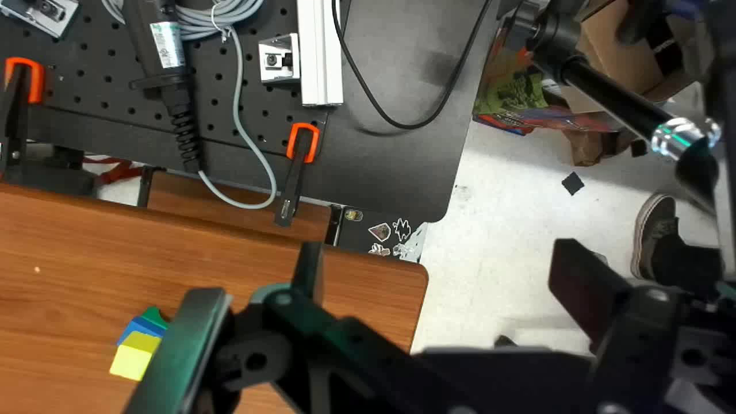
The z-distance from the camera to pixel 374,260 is 47 centimetres.
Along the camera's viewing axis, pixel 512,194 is 123 centimetres out.
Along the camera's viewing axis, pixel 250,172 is 44 centimetres out.
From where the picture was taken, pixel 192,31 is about 40 centimetres away.
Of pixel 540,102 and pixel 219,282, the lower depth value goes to pixel 219,282.
